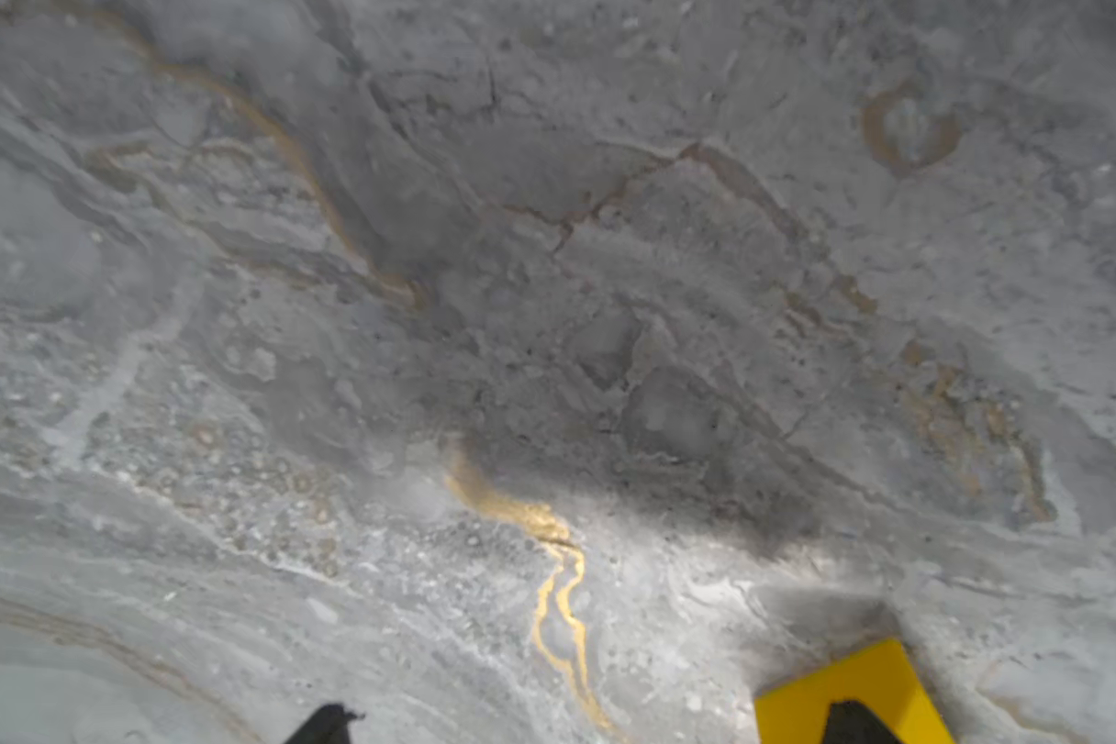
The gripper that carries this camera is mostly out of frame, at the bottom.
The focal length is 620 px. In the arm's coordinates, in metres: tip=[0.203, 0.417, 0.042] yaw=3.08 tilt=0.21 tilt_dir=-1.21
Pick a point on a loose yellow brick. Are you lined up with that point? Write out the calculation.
Loose yellow brick: pixel (866, 681)
Going straight down, the gripper lands at: (613, 613)
Offset right in the image ≈ 0.050 m
Offset up in the image ≈ -0.007 m
Image right, in the arm's axes = (cos(yaw), sin(yaw)) = (cos(3.08), sin(3.08)) = (-0.998, 0.062)
Image up, in the arm's axes = (-sin(yaw), cos(yaw)) = (-0.062, -0.998)
Move = offset right · image right + offset up · image up = 0.050 · (-0.998, 0.062) + (-0.007) · (-0.062, -0.998) = (-0.049, 0.010) m
New position = tip + move = (0.203, 0.417) + (-0.049, 0.010) = (0.154, 0.427) m
Length of the move = √((-0.049)² + 0.010²) = 0.050 m
Lined up (within 0.02 m)? 0.050 ≥ 0.02, so no
